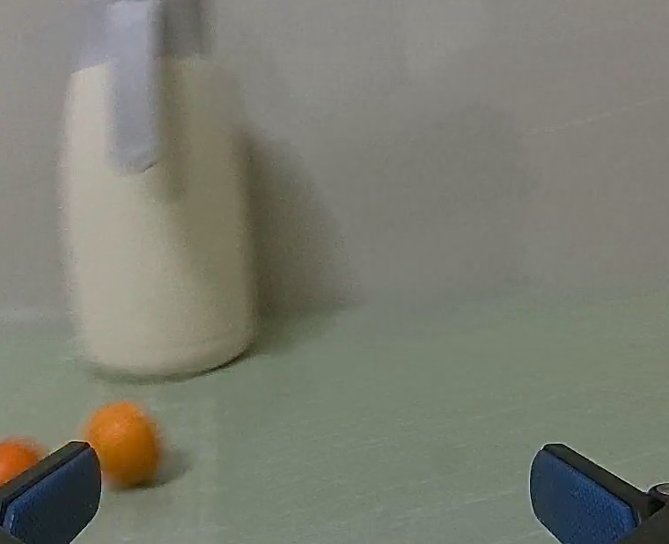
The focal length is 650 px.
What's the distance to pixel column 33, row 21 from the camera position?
49.2 centimetres.
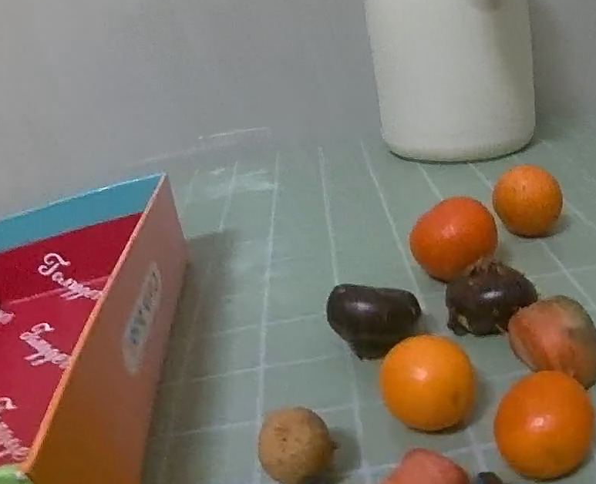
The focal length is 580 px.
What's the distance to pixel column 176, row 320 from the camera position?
28.7 centimetres.
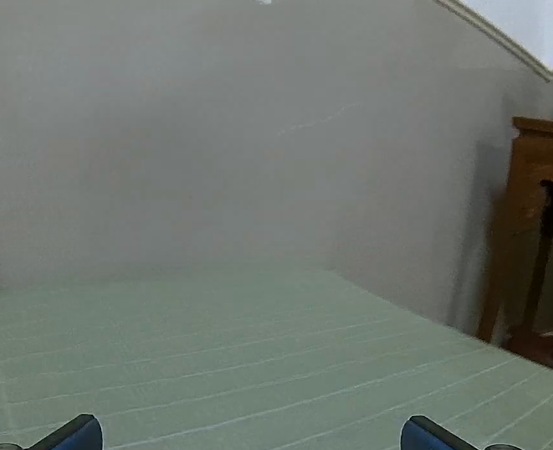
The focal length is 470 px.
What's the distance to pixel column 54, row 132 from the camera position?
47.4 centimetres.
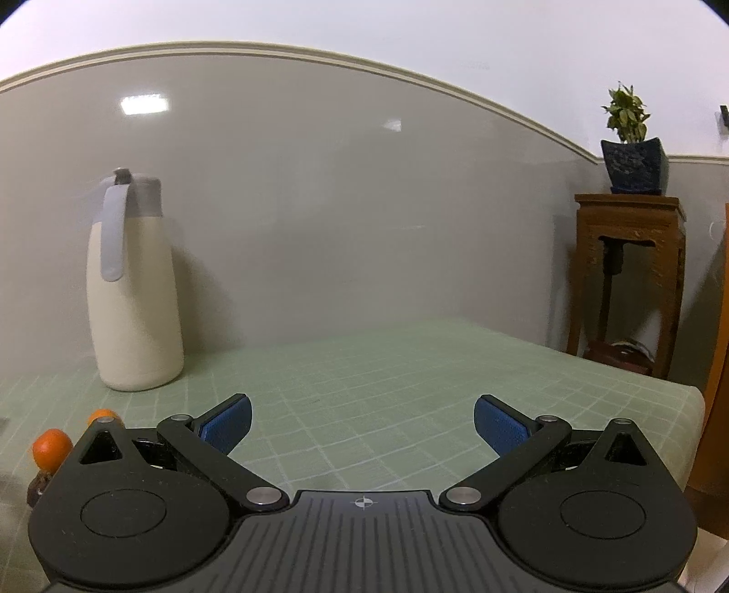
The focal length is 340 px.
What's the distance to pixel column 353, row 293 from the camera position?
61.3 centimetres.
